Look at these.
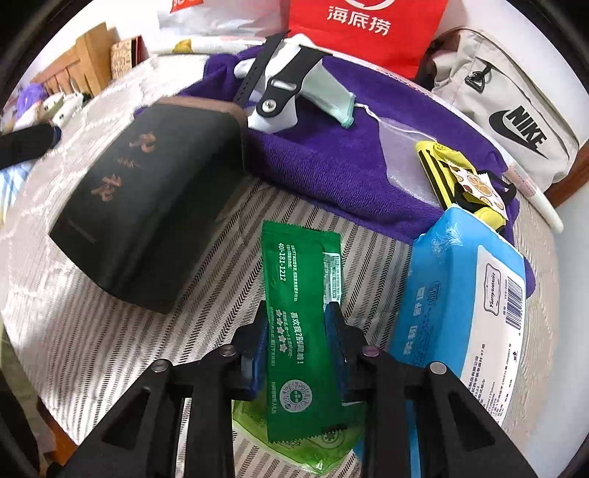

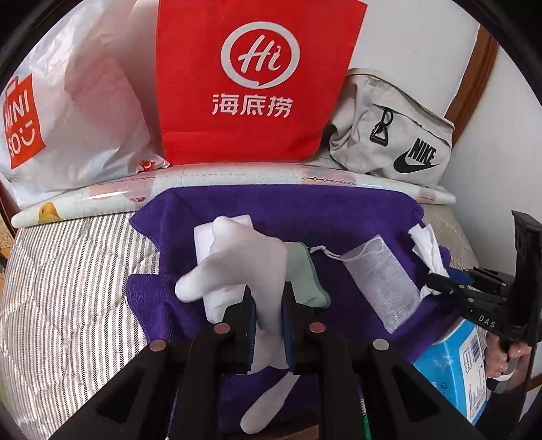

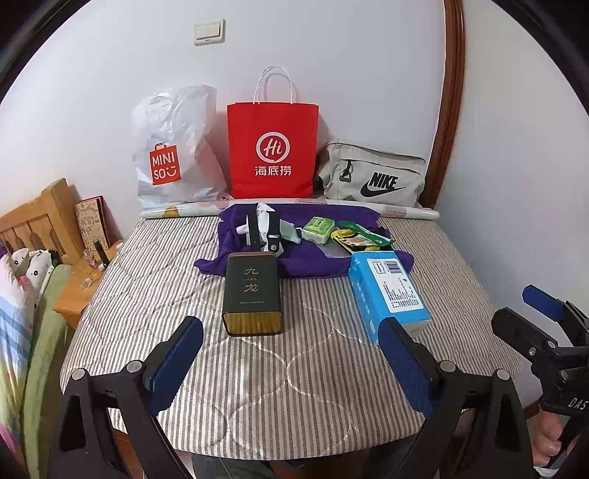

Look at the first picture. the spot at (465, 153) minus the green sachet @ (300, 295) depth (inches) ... 3.4
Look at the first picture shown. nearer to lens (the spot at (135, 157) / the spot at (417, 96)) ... spot at (135, 157)
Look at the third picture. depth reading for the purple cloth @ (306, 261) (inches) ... 15.5
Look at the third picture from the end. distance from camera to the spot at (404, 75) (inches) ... 10.0
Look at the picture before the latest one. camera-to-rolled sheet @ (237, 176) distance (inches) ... 8.3
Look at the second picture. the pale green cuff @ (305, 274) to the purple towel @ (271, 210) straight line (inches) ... 3.2
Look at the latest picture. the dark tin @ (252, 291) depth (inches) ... 11.9
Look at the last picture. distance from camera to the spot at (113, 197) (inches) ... 25.1
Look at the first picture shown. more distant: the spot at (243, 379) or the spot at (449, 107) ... spot at (449, 107)
